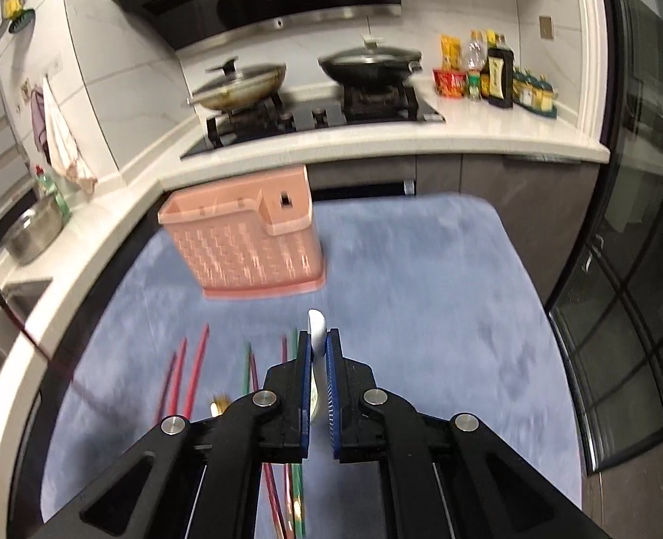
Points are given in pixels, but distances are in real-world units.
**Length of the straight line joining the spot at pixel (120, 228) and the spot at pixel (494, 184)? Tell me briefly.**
Approximately 94.5 centimeters.

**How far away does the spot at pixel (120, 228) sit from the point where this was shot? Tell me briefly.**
I'd estimate 54.9 centimeters.

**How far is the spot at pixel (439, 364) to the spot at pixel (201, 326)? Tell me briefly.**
It comes to 30.9 centimeters.

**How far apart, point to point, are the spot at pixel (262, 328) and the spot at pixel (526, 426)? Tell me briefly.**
The distance is about 33.1 centimeters.

